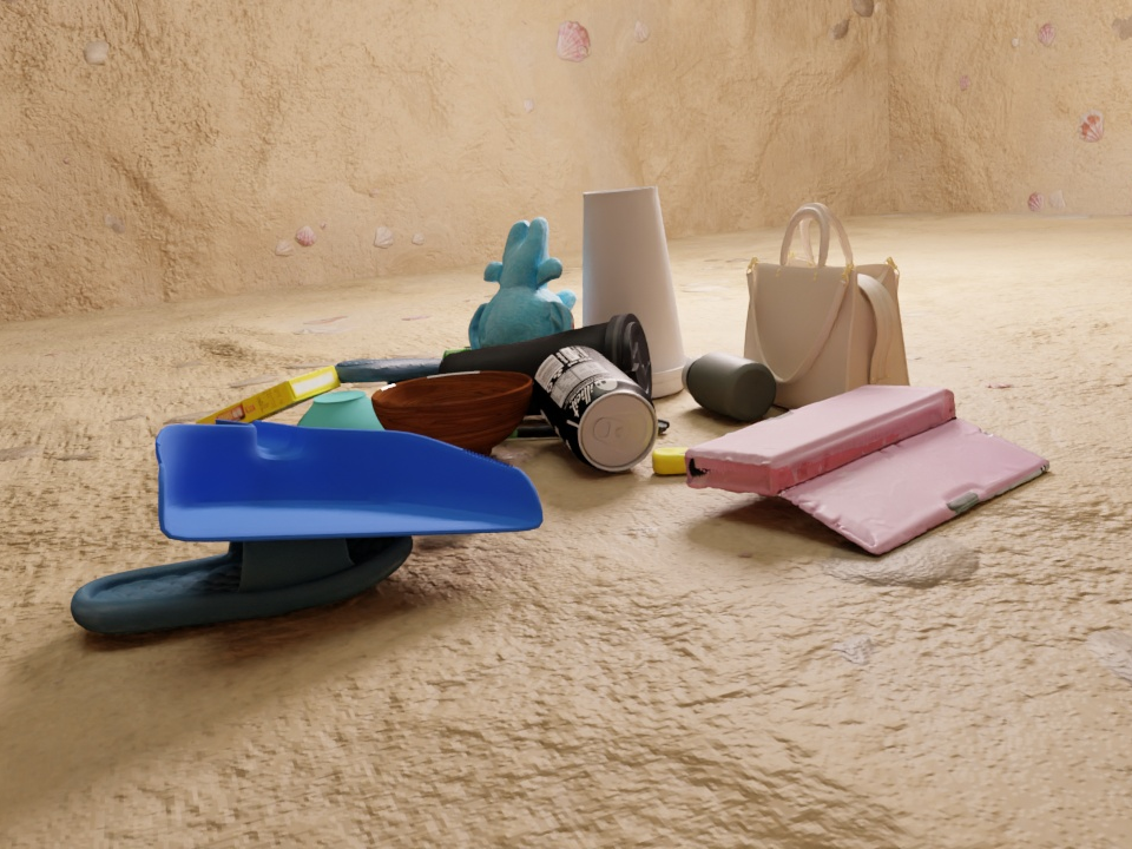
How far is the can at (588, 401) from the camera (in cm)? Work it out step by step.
Opposite edges: (551, 354), (641, 462)
Physical size across the view ≈ 12.5 cm
Apparent size = √((641 − 551)² + (462 − 354)²) = 141 px
Focal length ≈ 1080 px
Distance = focal length × physical size ÷ apparent size = 1080 × 12.5 ÷ 141 = 95.7 cm
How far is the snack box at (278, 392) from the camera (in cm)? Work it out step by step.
Opposite edges: (199, 423), (334, 366)
Physical size across the view ≈ 15.6 cm
Apparent size = √((334 − 199)² + (423 − 366)²) = 147 px
Distance = focal length × physical size ÷ apparent size = 1080 × 15.6 ÷ 147 = 114.6 cm
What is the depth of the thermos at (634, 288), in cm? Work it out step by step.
Opposite edges: (619, 189), (653, 397)
Physical size across the view ≈ 23.2 cm
Apparent size = √((653 − 619)² + (397 − 189)²) = 211 px
Distance = focal length × physical size ÷ apparent size = 1080 × 23.2 ÷ 211 = 118.7 cm
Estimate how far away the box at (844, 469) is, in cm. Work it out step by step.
Opposite edges: (686, 481), (1047, 462)
Physical size across the view ≈ 26.9 cm
Apparent size = √((1047 − 686)² + (481 − 462)²) = 361 px
Distance = focal length × physical size ÷ apparent size = 1080 × 26.9 ÷ 361 = 80.5 cm
